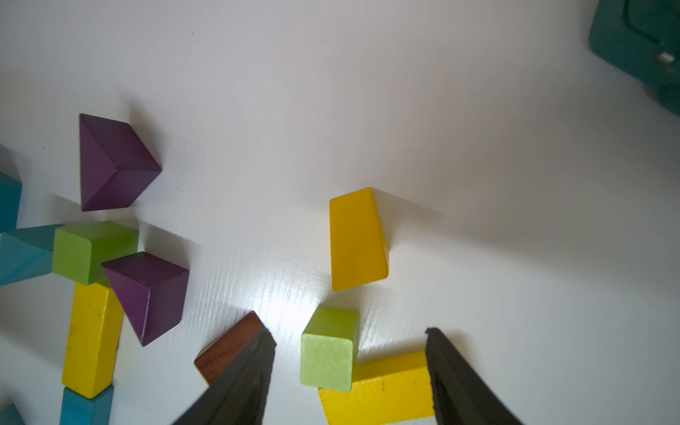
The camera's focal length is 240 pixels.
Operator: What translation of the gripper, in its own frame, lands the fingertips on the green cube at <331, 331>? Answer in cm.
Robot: The gripper should go 0.9cm to the left, 3.1cm down and 2.9cm forward.
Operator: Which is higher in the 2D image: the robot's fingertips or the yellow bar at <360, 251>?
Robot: In the 2D image, the yellow bar at <360, 251> appears higher than the robot's fingertips.
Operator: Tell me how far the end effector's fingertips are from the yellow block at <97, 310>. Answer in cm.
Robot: About 20.2cm.
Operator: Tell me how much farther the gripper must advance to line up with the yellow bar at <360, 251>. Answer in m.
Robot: Roughly 0.039m ahead of the tips.
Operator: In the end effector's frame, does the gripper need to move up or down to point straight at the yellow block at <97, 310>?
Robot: You'd move down.
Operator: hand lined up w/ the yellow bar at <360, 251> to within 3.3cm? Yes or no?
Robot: Yes.
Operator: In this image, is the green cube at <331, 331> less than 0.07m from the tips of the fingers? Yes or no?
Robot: Yes.
